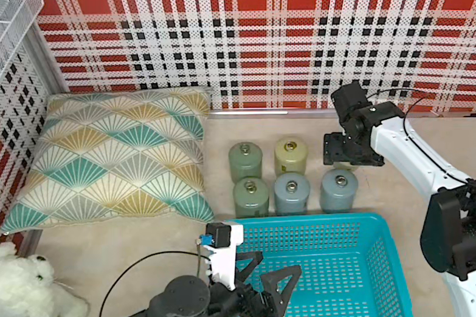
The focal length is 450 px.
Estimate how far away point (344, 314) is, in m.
0.88
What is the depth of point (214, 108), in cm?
129.2
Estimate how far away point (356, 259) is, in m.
0.96
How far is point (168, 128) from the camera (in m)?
1.01
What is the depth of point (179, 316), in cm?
52.3
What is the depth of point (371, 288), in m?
0.91
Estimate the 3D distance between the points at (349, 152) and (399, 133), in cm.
19.0
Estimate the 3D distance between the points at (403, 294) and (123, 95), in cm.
77.1
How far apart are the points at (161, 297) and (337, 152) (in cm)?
52.6
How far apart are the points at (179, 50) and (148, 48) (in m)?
0.08
